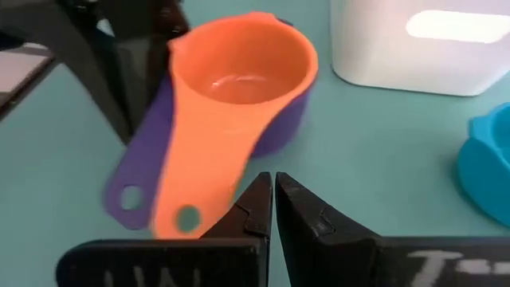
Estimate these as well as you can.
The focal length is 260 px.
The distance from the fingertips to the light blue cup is 114 millimeters.
